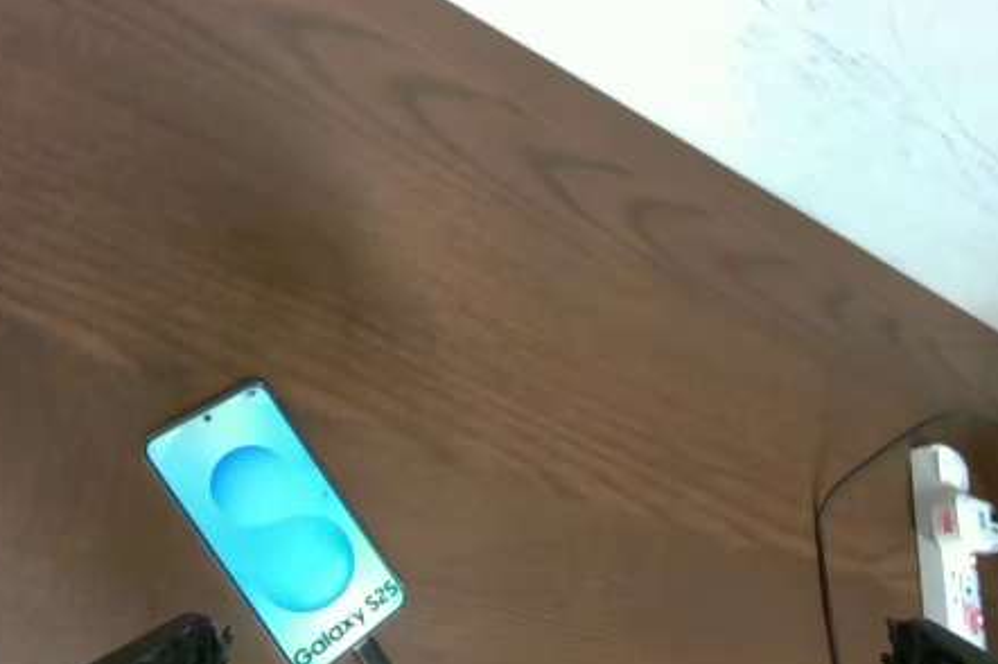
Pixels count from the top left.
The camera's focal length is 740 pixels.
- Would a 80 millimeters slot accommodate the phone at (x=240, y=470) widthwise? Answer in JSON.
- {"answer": true}
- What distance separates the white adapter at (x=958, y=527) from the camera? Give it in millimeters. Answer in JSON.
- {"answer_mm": 638}
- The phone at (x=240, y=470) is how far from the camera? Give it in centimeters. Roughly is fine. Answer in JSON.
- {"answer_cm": 37}
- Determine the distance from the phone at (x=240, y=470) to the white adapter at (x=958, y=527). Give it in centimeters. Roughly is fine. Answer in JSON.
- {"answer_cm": 58}
